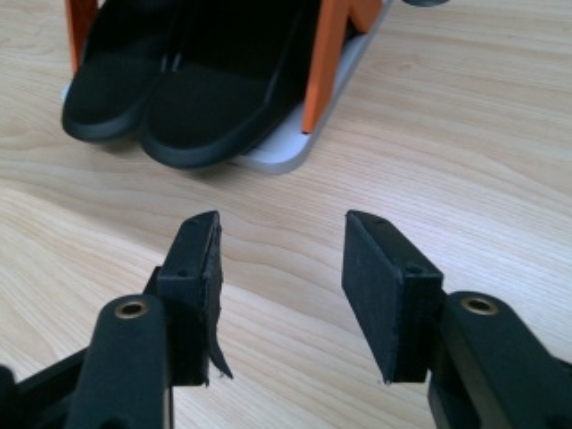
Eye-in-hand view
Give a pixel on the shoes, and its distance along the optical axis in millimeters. [185, 81], 271 millimetres
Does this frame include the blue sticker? Nope.
